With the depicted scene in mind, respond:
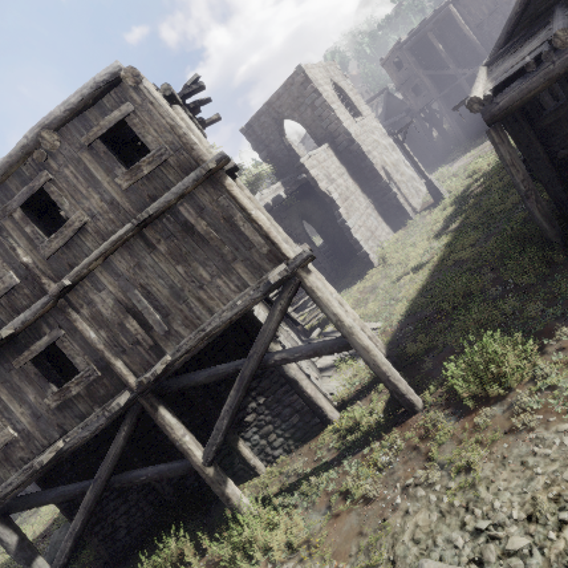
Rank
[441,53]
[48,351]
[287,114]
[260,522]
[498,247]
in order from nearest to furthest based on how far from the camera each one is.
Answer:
[260,522] < [48,351] < [498,247] < [287,114] < [441,53]

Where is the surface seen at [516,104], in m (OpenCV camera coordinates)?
(5.77, -4.46, 10.21)

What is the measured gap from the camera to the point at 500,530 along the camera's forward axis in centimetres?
610

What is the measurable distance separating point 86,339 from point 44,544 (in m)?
16.1

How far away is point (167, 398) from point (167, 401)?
8 cm

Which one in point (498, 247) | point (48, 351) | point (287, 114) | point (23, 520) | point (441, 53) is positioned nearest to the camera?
point (48, 351)

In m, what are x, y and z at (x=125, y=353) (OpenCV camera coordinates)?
(-3.60, 1.57, 9.86)

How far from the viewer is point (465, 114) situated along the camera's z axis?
124 feet

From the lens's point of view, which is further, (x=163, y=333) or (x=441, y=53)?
(x=441, y=53)

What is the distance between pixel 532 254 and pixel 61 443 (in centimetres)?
1308

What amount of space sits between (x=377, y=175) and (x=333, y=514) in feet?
68.4

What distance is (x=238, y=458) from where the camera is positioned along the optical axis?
1238 cm

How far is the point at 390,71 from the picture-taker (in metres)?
37.4

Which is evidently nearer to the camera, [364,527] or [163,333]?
[364,527]

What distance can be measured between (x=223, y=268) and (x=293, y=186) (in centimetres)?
1431

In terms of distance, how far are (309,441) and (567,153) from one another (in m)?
11.1

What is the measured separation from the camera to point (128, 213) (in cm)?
957

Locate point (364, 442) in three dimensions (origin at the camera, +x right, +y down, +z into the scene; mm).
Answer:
(1964, 3829, 10340)

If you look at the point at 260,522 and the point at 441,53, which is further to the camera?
the point at 441,53

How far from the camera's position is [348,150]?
84.5ft

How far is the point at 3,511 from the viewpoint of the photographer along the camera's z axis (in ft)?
34.0

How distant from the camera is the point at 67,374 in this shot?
39.6ft

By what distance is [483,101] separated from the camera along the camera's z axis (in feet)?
34.9
